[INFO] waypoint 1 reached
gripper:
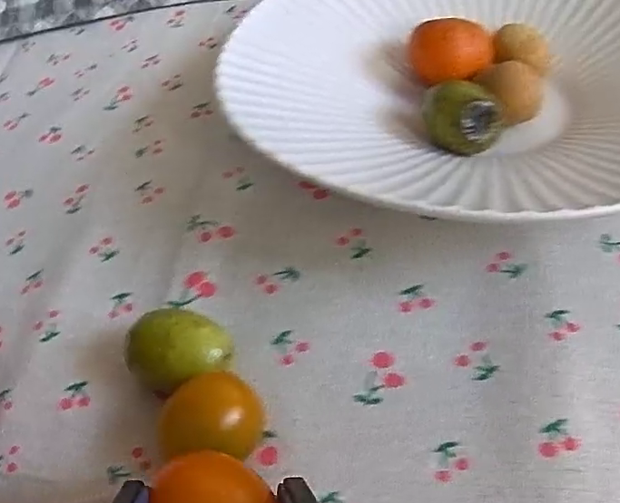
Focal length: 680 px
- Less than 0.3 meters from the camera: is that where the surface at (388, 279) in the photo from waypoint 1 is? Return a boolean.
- True
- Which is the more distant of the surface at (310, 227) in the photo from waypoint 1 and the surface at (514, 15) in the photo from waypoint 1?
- The surface at (514, 15) in the photo from waypoint 1
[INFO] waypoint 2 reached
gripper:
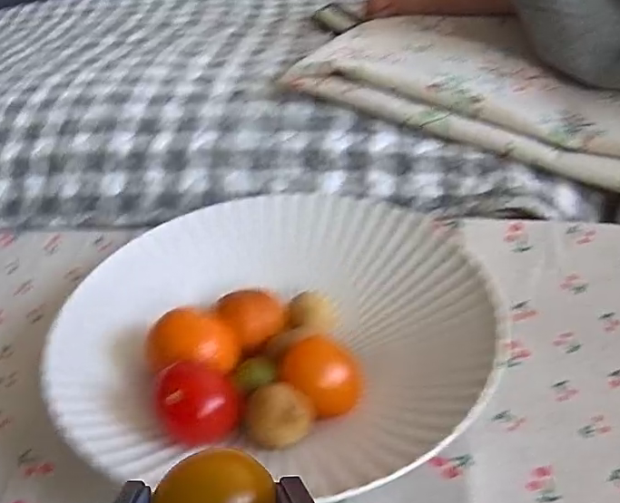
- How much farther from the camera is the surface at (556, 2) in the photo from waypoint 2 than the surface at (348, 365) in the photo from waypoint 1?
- 0.249 meters
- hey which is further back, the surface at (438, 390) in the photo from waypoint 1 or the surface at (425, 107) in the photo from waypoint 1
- The surface at (425, 107) in the photo from waypoint 1
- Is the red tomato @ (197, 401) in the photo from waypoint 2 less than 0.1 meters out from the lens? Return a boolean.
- False
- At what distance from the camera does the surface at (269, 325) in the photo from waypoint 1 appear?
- 0.229 meters
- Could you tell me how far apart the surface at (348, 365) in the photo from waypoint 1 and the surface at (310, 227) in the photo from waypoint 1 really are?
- 0.066 meters
